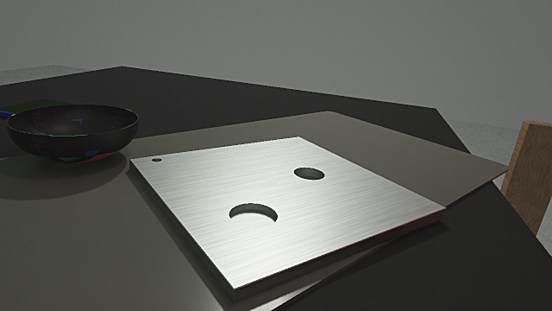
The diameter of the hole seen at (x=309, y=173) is 2.8 cm.
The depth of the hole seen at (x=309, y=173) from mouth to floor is 0.9 cm.
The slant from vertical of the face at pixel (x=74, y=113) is 13 degrees.
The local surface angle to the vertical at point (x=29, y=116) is 6 degrees.
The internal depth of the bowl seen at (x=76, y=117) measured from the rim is 2.9 cm.
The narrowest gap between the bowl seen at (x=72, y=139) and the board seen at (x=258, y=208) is 1.4 cm.
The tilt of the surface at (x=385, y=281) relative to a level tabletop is 0 degrees.
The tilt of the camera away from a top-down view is 70 degrees.
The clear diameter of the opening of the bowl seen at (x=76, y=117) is 10.4 cm.
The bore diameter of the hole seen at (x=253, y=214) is 3.4 cm.
